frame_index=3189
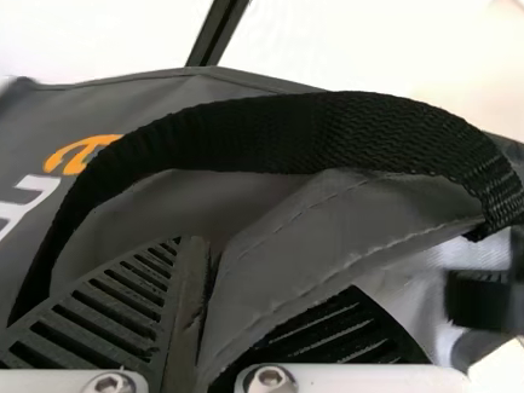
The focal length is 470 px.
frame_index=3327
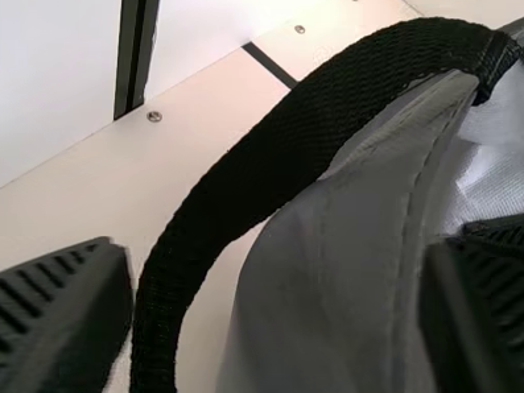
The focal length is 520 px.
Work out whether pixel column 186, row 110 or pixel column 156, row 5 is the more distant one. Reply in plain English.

Looks like pixel column 186, row 110.

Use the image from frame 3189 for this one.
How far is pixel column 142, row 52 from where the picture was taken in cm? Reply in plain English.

44.2 cm from the camera.

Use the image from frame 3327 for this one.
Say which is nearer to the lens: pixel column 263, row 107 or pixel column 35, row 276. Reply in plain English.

Pixel column 35, row 276 is in front.

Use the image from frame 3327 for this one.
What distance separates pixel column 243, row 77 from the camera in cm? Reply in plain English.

It's 61.0 cm away.

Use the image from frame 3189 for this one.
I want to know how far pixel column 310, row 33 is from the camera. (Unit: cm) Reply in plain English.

Looks like 56.6 cm.

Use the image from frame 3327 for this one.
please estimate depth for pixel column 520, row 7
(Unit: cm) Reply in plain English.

Estimated at 68.6 cm.

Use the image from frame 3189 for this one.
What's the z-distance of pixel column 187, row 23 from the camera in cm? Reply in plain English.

Roughly 44.3 cm.

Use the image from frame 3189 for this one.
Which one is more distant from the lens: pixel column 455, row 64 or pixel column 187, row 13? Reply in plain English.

Pixel column 455, row 64, it's more distant.

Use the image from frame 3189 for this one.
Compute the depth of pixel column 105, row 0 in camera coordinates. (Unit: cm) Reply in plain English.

About 37.6 cm from the camera.

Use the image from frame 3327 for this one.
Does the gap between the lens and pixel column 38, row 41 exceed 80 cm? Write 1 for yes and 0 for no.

0

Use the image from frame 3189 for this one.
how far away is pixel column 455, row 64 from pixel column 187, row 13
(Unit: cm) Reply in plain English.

roughly 56.3 cm

